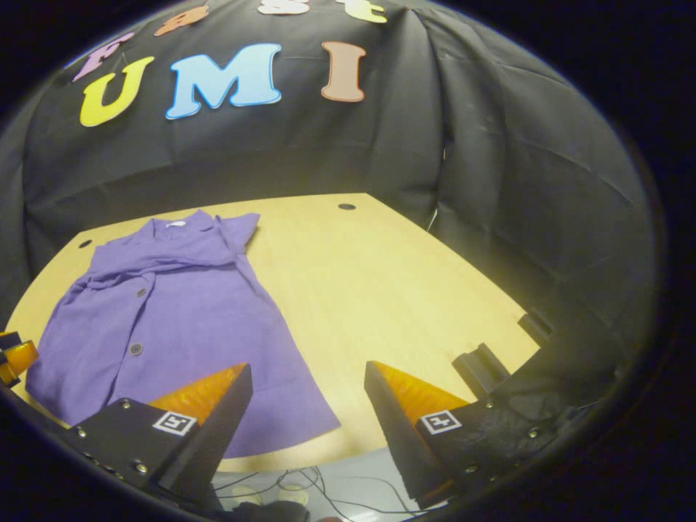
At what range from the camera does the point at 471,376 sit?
0.666ft

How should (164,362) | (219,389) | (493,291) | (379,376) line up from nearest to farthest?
(219,389) < (379,376) < (164,362) < (493,291)

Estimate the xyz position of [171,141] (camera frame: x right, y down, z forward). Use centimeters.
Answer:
(-47.9, -40.3, 43.3)

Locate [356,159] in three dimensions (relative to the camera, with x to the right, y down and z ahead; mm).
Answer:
(39, -381, 704)

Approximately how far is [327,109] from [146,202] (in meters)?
0.65

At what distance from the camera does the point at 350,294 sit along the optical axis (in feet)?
1.06

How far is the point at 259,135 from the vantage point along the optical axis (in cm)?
53.8

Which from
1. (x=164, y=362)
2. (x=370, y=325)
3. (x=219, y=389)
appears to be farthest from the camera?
(x=370, y=325)

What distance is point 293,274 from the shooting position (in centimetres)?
34.9

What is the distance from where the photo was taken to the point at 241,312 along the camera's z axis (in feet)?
0.82

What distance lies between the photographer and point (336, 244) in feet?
1.46

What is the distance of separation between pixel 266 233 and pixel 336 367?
13.55 inches

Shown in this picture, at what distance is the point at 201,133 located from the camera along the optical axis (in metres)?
0.46

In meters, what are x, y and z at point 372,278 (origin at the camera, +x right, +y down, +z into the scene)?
(0.039, 0.031, 0.363)

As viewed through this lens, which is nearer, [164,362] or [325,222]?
[164,362]

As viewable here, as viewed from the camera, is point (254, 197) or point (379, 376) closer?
point (379, 376)

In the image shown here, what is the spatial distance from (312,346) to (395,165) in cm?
69.5

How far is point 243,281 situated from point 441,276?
0.32 m

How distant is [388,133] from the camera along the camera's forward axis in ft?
2.15

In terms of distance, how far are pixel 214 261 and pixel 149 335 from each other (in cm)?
16.0

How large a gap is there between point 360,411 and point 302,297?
0.18 metres

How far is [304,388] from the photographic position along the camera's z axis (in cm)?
18.9
